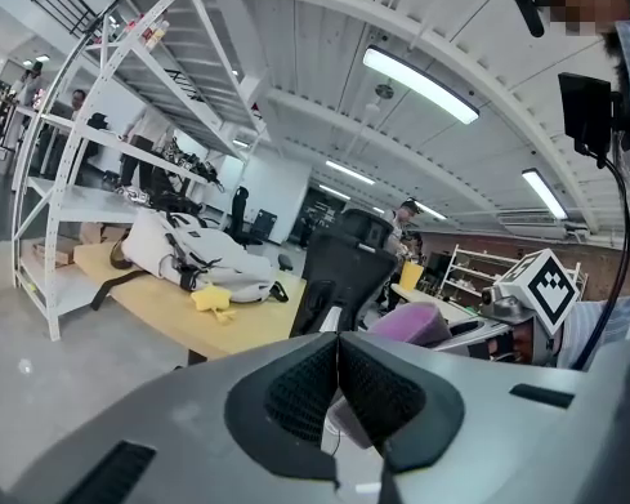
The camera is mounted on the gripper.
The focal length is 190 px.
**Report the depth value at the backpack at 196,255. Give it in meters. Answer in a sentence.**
Its depth is about 0.533 m.

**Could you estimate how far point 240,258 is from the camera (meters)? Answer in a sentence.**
The depth is 0.637 m.

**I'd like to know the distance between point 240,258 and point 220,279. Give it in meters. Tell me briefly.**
Approximately 0.152 m.

